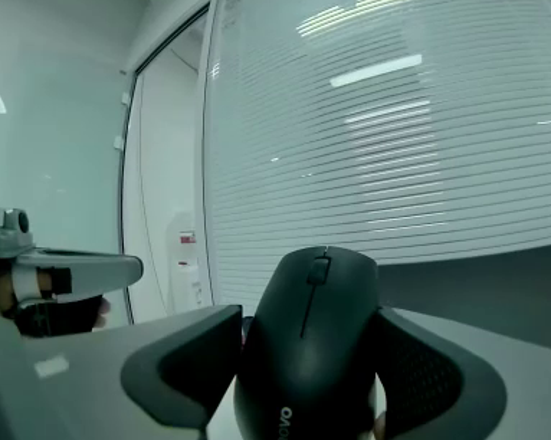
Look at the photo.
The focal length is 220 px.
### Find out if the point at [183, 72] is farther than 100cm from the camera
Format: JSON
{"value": true}

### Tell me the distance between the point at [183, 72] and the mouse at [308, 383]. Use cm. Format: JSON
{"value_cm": 266.8}

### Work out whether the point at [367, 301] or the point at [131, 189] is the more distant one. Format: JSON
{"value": "point at [131, 189]"}

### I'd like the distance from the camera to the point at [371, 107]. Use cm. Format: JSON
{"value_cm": 42.9}

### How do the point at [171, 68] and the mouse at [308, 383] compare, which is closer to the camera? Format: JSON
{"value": "mouse at [308, 383]"}

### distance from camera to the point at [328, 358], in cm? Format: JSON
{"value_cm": 8.6}

